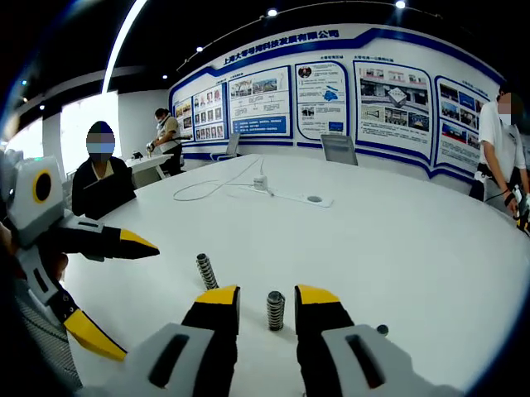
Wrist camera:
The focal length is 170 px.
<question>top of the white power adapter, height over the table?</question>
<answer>4.0 cm</answer>
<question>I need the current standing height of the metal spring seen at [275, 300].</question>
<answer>5.8 cm</answer>
